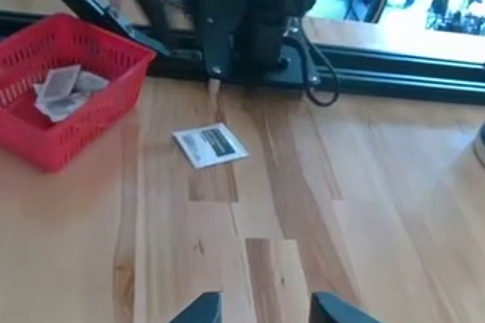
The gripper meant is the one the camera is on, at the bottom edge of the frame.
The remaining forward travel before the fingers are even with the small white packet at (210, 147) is 35.7cm.
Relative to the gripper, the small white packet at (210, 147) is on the left.
